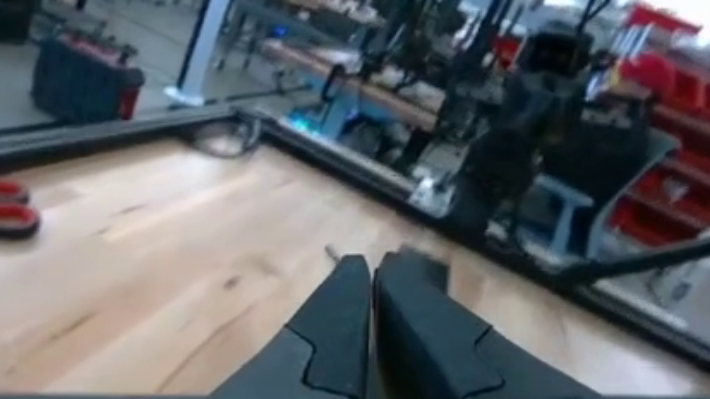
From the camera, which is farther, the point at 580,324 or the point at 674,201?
the point at 674,201

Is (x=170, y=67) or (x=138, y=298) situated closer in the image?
(x=138, y=298)

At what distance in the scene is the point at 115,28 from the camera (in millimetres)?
4439

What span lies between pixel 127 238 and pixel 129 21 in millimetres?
4804

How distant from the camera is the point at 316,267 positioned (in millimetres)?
532

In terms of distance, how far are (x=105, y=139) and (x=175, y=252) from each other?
0.190 metres

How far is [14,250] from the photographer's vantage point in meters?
0.368

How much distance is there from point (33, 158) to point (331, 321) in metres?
0.493

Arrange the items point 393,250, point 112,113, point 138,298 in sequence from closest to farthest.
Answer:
point 138,298
point 393,250
point 112,113

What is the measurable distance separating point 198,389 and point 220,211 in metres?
0.247

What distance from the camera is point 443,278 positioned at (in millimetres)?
627

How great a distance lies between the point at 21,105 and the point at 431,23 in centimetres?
228.6

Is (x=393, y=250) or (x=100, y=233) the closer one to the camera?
(x=100, y=233)

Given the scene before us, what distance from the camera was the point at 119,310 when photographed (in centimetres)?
36.3

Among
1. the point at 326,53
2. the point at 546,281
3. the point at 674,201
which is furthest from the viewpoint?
the point at 674,201

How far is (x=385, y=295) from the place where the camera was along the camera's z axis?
0.294 feet

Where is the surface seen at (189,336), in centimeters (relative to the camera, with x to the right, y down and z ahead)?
(-11.2, 9.2, 37.0)

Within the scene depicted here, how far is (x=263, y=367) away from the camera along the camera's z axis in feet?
0.207

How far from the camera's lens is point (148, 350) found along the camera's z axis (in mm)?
342

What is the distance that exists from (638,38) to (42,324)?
406.6cm

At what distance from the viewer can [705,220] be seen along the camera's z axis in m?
3.180

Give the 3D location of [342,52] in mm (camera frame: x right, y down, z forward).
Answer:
(-66, -700, 2626)

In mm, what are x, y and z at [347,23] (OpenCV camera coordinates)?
(-68, -1391, 4350)
